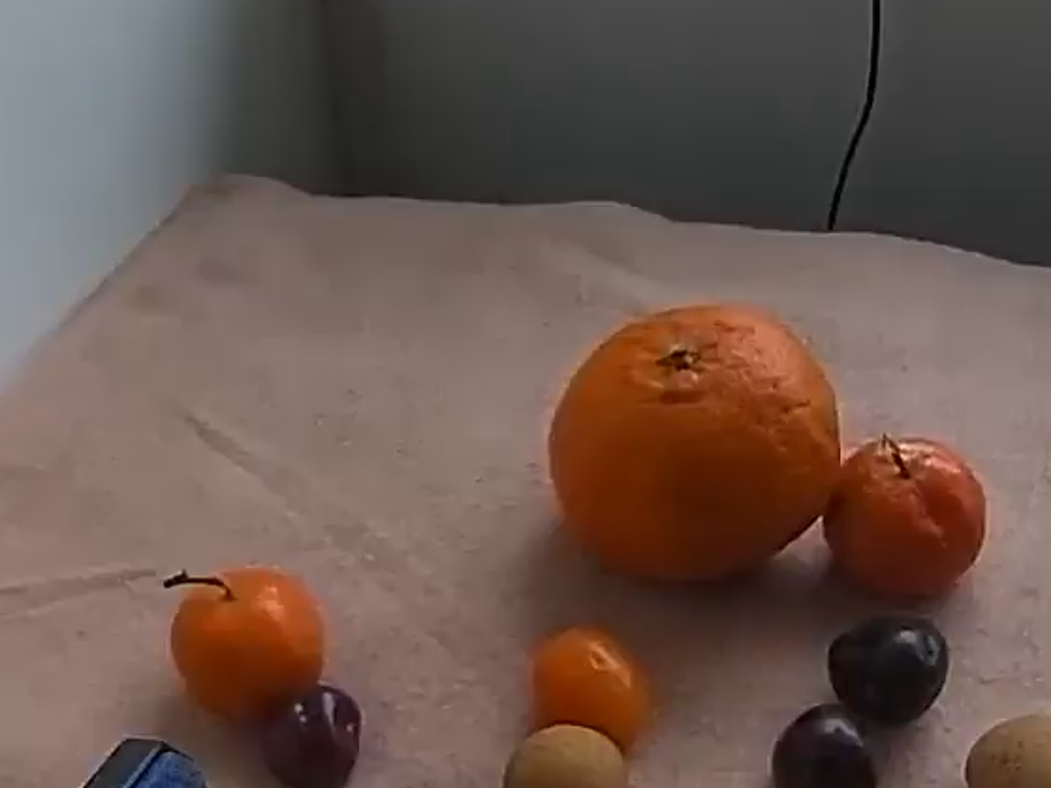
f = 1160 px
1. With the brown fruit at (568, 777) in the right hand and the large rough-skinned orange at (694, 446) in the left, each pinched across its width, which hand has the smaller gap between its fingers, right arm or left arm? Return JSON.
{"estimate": "right arm"}
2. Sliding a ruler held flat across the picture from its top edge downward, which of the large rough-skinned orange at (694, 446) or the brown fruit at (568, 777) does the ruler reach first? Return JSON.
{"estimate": "the large rough-skinned orange"}
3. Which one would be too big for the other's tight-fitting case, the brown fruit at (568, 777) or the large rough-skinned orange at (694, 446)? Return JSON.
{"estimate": "the large rough-skinned orange"}
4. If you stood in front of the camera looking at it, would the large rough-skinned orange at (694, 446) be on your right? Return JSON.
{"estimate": "no"}
